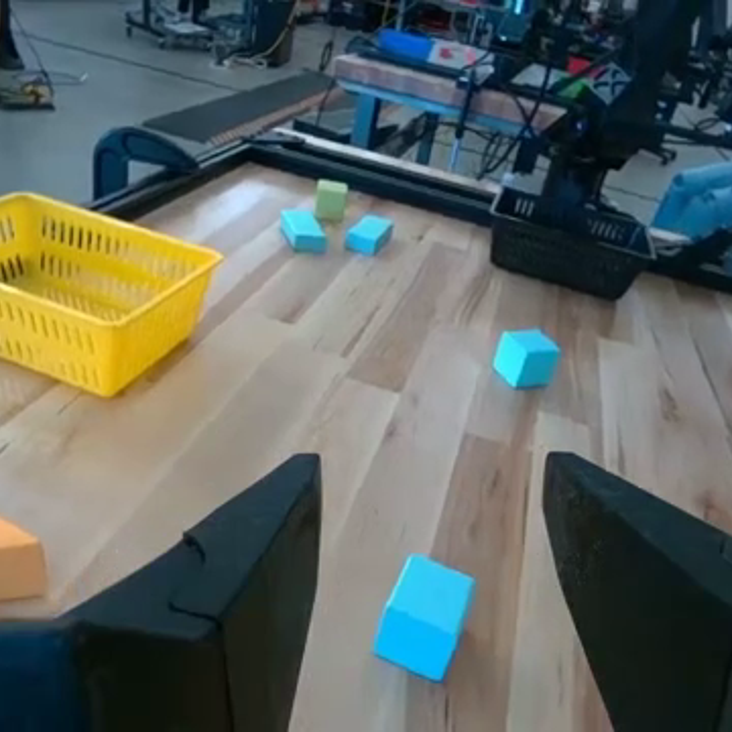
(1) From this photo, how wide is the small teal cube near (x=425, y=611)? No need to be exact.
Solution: 0.03 metres
